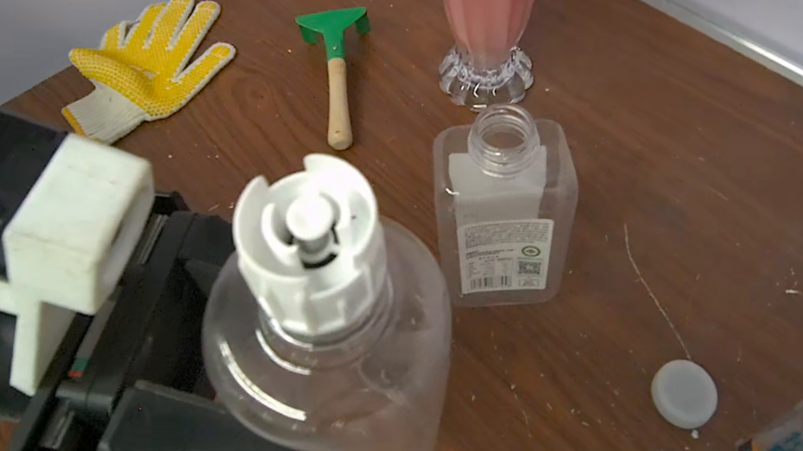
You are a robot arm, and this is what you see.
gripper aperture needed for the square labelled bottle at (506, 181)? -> about 0.084 m
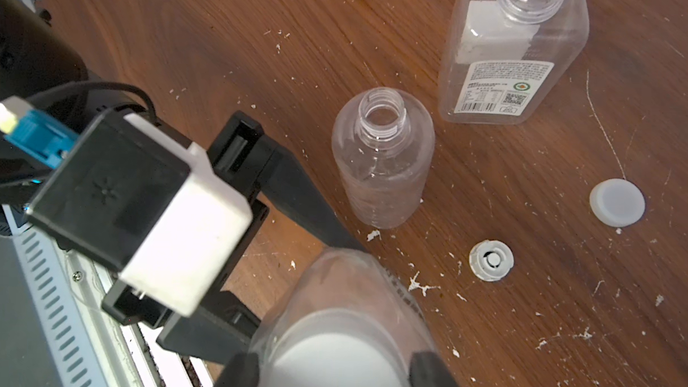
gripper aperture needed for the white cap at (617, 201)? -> about 0.046 m
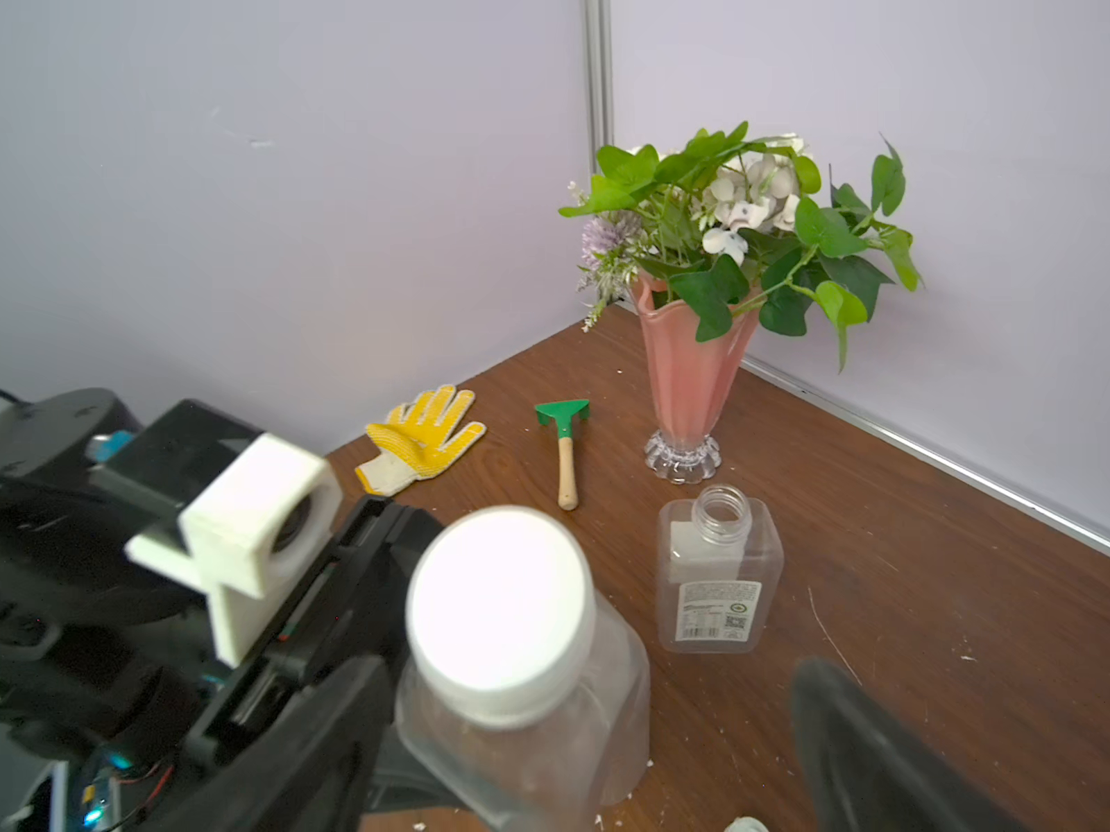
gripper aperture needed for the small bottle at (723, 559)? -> about 0.091 m
